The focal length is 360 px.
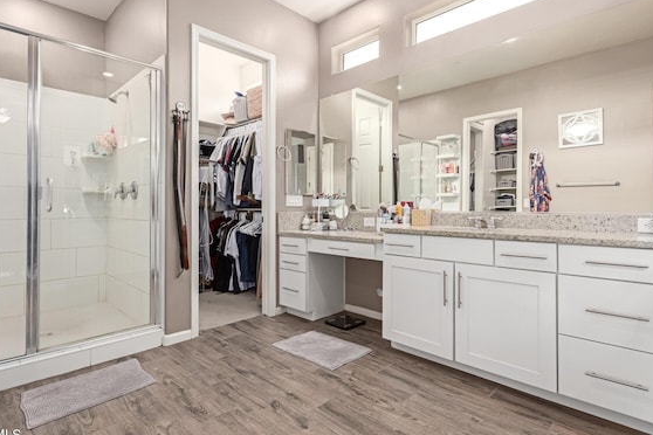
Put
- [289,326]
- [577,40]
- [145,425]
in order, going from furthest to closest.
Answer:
[289,326], [577,40], [145,425]

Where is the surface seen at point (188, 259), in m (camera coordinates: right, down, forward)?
(-1.06, 0.32, 2.72)

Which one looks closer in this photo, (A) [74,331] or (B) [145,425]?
(B) [145,425]

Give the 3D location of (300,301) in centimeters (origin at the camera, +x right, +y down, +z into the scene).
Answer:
(-24, 76, 327)

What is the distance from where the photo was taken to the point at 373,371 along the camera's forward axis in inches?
91.2

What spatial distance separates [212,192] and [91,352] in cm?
235

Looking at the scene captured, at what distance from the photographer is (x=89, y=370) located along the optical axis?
2255 millimetres

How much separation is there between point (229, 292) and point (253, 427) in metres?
2.70

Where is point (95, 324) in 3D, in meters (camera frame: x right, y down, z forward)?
(-1.68, 0.78, 2.55)

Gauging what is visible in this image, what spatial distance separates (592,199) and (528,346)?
0.98m

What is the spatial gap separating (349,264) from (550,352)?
6.40ft

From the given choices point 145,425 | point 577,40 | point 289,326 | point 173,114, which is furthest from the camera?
point 289,326

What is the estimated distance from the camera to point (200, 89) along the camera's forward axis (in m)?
4.49

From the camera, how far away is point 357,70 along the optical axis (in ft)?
11.3

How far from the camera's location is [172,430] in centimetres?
168

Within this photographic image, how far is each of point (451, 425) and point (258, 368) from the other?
1175 mm

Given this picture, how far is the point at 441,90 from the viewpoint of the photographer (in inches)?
112

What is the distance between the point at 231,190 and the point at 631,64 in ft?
11.6

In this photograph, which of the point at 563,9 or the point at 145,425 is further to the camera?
the point at 563,9

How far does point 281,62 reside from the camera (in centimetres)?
343

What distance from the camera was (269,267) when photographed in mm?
3425

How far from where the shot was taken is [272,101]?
335 centimetres
